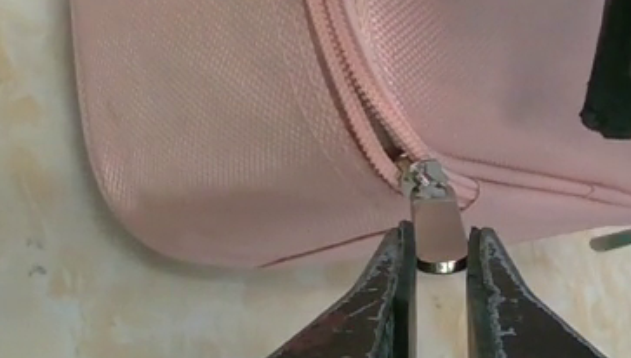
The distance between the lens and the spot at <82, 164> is 224 mm.
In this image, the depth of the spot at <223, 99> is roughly 184 mm.
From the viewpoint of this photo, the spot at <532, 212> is 216 mm away.
